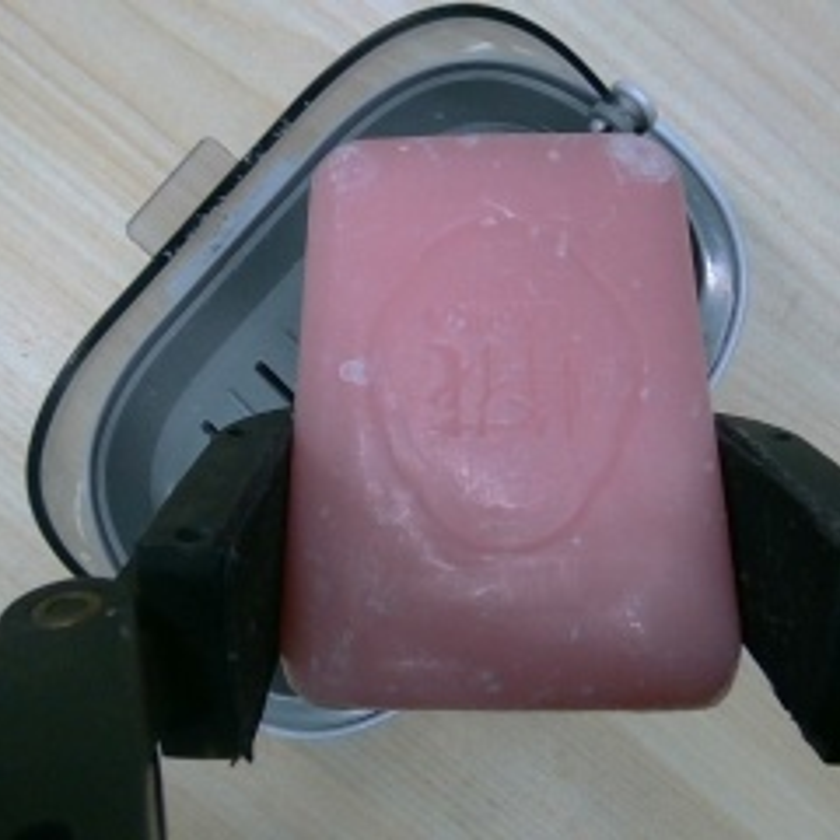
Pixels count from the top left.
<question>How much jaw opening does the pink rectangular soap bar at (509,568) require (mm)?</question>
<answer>Looks like 49 mm.</answer>
